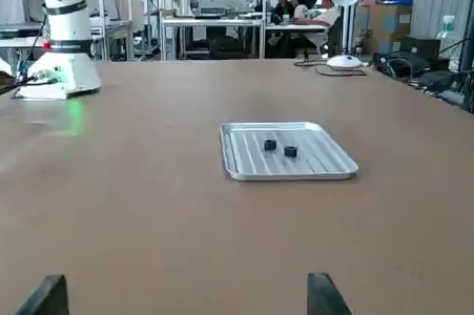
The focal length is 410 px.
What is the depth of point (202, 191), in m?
0.56
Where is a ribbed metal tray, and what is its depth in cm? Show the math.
Position in the image: (321, 160)
Opposite edges: (222, 151), (344, 151)
Size in pixels = 344 − 222 = 122 px
Physical size ≈ 20.2 cm
Distance from the camera = focal length × physical size ÷ size in pixels = 410 × 20.2 ÷ 122 = 67.9 cm
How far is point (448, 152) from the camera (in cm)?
69.3
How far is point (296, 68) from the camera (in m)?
1.57
